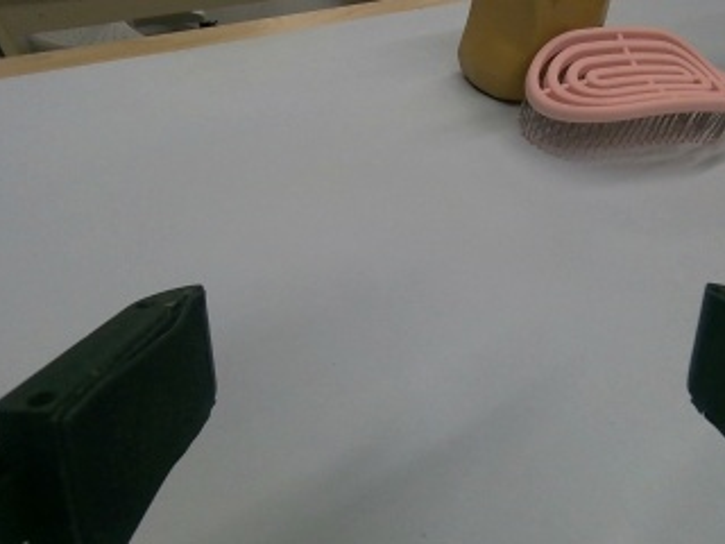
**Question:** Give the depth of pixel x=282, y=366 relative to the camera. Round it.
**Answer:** approx. 16 centimeters

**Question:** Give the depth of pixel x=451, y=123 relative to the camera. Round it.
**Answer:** approx. 27 centimeters

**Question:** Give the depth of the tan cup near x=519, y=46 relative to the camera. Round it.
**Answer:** approx. 26 centimeters

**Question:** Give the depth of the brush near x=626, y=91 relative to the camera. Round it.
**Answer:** approx. 23 centimeters

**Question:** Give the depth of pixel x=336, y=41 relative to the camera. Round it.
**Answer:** approx. 36 centimeters

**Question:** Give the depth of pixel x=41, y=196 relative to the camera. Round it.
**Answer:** approx. 22 centimeters

